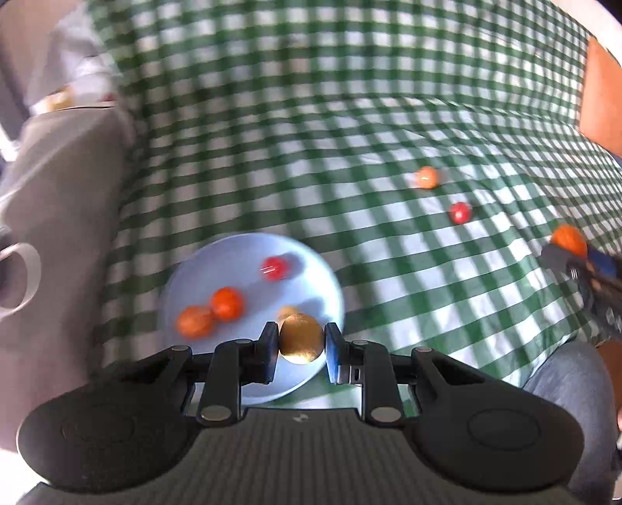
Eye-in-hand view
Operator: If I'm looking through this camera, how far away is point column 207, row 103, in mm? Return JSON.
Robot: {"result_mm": 513}
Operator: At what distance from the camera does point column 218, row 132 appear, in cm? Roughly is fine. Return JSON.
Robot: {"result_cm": 51}
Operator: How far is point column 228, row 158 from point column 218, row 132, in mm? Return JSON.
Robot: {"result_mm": 90}
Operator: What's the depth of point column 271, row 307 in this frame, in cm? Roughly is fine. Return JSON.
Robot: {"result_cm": 33}
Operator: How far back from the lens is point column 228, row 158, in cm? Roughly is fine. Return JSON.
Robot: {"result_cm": 46}
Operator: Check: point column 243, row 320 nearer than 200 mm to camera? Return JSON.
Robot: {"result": false}
